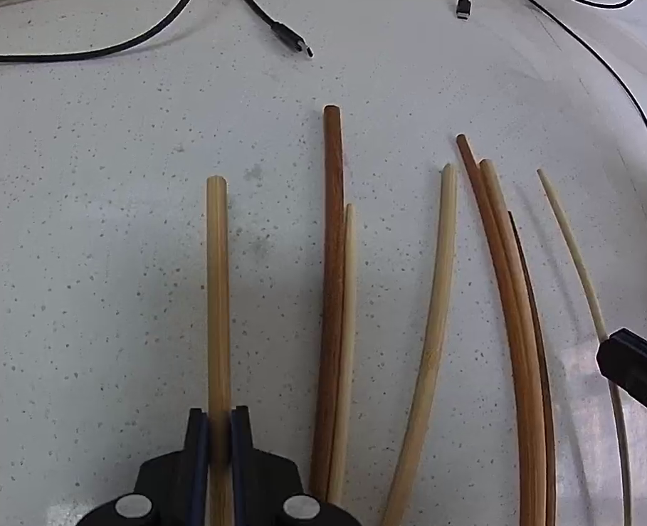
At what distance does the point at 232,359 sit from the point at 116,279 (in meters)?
0.050

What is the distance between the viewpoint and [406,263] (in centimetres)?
17.6

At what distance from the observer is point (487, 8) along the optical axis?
12.22 inches

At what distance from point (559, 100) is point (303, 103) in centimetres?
21.4

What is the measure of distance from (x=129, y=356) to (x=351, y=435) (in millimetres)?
80

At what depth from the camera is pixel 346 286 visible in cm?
16.0

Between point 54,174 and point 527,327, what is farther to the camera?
point 527,327

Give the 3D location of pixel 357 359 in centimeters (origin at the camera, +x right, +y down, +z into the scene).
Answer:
(1.3, 3.4, 15.4)

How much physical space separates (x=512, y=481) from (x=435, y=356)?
2.59 inches

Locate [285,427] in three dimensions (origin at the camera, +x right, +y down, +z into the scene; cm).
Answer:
(-1.1, 5.4, 13.6)

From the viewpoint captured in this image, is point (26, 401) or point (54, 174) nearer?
point (26, 401)

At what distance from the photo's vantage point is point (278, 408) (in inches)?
5.45

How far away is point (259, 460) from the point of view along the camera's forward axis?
8.9 centimetres

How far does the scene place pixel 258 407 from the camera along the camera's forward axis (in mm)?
136

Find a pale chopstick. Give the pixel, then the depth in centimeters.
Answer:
(217, 297), 14.4 centimeters

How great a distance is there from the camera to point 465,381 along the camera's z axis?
0.163m

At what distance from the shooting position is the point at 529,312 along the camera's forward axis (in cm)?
18.3

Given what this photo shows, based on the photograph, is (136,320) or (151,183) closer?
(136,320)
